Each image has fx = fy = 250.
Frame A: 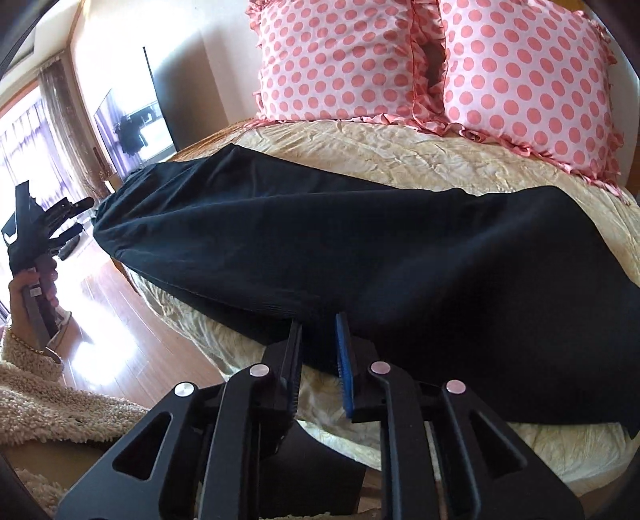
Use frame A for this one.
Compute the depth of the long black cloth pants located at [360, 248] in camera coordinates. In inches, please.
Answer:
~6.8in
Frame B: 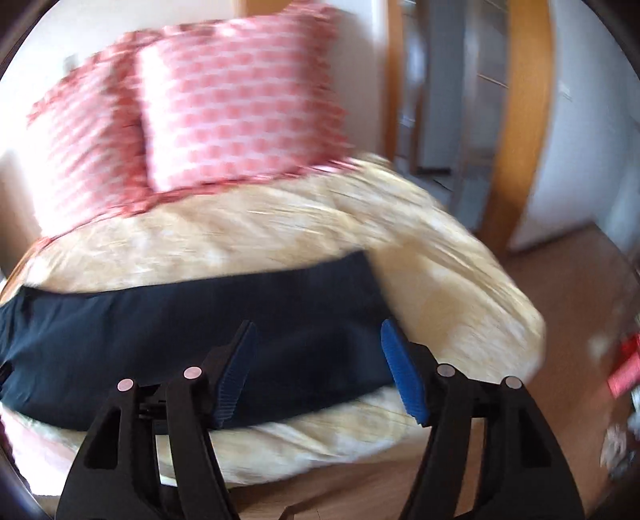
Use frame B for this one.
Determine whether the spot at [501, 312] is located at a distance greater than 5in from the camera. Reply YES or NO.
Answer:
YES
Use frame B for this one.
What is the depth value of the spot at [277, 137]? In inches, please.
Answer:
~15.8in
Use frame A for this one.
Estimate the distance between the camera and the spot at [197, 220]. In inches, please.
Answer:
~8.9in
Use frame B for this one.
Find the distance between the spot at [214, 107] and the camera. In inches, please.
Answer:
~13.8in
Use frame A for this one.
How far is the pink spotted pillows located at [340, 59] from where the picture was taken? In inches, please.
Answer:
~15.5in
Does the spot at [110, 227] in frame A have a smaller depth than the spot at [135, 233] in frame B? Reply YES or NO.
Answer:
YES
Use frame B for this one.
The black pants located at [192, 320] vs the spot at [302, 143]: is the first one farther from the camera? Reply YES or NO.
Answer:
NO
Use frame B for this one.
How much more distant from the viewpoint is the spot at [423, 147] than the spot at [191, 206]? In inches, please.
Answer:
~63.6in
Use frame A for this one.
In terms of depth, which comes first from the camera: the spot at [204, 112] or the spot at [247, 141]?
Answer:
the spot at [247, 141]
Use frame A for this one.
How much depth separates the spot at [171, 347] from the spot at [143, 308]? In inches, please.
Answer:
~8.3in
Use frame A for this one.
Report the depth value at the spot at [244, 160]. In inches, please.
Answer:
~12.7in
